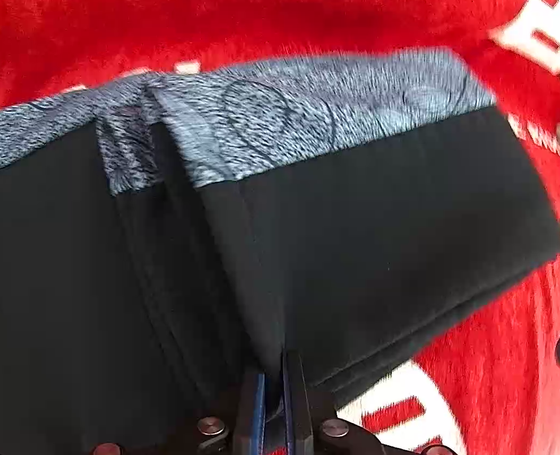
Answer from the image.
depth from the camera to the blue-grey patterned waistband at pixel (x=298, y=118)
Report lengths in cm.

Close to 13.5 centimeters.

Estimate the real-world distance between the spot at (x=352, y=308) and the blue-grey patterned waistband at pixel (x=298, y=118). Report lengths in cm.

They're about 8.3 centimeters apart.

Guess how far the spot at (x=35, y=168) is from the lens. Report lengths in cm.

14.9 centimeters from the camera.

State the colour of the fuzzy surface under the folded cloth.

Red with white markings

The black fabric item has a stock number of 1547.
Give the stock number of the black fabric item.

1547

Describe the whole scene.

A black fabric item with a blue-grey patterned band along its edge lies partly folded on a fuzzy red cloth with white markings. The dark fingers of a gripper reach in from the bottom of the view, at the fold in the black fabric.

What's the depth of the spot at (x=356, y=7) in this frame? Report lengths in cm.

Depth: 20.6 centimeters.

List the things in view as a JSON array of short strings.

["black fabric item with a blue-grey patterned band", "red fuzzy cloth with white markings", "dark gripper fingers"]

